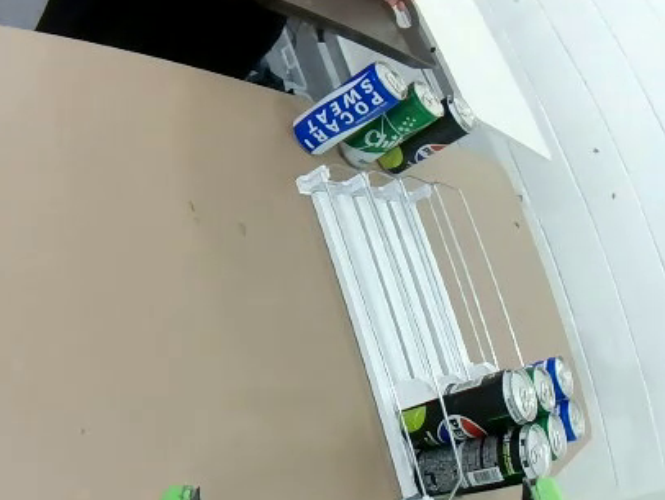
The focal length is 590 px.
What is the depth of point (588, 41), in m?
1.766
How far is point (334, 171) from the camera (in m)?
0.698
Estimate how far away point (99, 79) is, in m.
0.492
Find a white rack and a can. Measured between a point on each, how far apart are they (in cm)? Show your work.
White rack: at (392, 231), depth ≈ 72.6 cm
Can: at (377, 87), depth ≈ 58.9 cm
Difference across the image ≈ 14.2 cm
Depth difference = 72.6 − 58.9 = 13.7 cm
Total distance = √(difference across the image² + depth difference²) = √(14.2² + 13.7²) = 19.7 cm
